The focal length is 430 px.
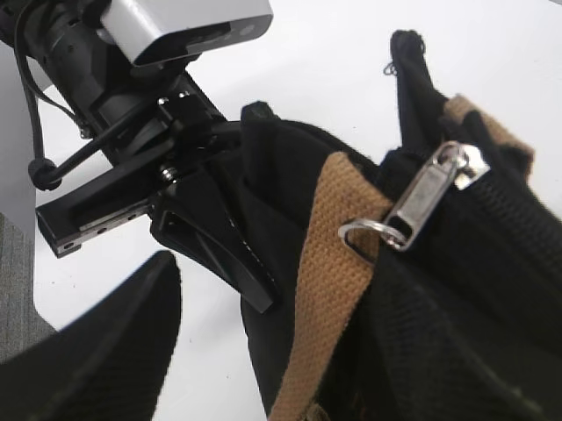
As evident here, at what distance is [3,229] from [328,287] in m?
2.015

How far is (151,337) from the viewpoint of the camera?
96mm

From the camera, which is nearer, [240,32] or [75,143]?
[240,32]

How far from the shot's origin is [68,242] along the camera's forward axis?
201 mm

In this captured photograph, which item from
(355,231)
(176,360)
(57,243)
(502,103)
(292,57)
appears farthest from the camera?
(292,57)

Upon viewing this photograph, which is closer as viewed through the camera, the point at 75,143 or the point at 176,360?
the point at 176,360

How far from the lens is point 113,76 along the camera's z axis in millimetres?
219

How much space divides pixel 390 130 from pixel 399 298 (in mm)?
318

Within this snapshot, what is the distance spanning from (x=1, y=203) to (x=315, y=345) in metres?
0.917

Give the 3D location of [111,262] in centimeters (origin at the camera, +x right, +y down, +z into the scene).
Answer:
(-15.3, 6.1, 38.8)

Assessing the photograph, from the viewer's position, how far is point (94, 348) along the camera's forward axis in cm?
7.3

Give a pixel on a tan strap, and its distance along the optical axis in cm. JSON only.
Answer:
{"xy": [330, 262], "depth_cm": 15.4}

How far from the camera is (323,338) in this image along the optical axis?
0.525ft

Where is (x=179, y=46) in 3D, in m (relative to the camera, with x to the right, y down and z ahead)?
(-0.047, -0.068, 0.197)

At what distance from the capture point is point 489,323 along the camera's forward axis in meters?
0.082

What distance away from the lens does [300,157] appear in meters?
0.168

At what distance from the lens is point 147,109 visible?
0.219m
